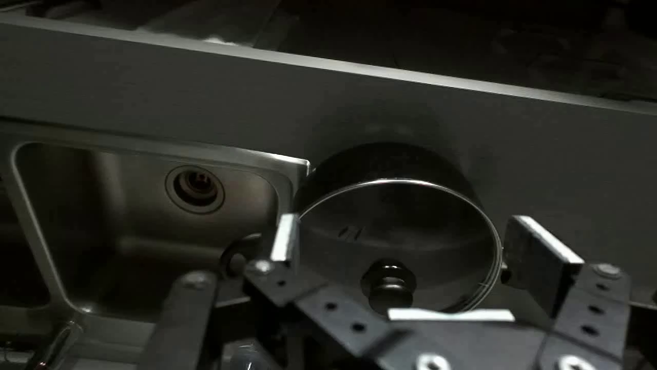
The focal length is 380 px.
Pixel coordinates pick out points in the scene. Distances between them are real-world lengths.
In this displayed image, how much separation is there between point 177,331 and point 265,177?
41.4 cm

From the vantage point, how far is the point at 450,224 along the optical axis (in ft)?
1.660

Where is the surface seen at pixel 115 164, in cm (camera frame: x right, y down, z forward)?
(-40.7, -4.2, 71.7)

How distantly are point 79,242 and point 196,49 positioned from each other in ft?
1.653

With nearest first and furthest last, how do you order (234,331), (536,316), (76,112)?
(234,331) < (76,112) < (536,316)

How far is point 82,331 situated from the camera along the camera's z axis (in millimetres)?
731

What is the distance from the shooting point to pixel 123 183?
0.742 m

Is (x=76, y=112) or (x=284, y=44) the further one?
(x=284, y=44)

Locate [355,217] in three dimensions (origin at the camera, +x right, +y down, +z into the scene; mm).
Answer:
(35, 41, 503)

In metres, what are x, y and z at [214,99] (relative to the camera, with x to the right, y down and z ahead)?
(-0.135, -0.101, 0.438)

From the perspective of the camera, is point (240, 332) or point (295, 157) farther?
point (295, 157)

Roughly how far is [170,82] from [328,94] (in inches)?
7.08

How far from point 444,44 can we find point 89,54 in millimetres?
648

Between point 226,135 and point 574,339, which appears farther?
point 226,135

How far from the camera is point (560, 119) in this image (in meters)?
0.439

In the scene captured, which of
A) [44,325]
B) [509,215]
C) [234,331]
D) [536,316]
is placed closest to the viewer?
[234,331]

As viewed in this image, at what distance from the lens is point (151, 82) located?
0.430 metres

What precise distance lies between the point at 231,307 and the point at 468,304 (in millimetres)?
448

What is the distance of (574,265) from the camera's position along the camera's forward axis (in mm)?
124

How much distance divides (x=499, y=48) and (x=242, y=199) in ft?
2.100

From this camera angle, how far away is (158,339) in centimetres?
8.7

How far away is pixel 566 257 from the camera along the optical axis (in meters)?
0.127

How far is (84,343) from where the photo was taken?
29.51 inches
